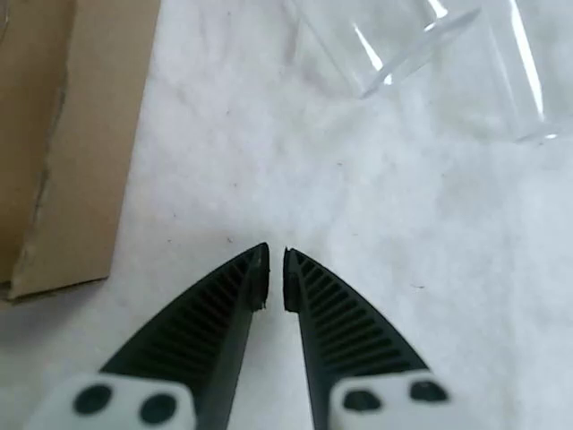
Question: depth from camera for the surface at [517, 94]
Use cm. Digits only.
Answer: 18.7

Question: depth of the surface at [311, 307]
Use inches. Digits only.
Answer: 4.3

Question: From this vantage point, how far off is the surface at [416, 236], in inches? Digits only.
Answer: 7.1

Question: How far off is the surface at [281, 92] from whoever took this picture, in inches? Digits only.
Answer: 7.1

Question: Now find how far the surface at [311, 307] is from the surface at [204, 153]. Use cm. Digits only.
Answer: 9.5

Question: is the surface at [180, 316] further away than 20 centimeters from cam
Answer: Nope.

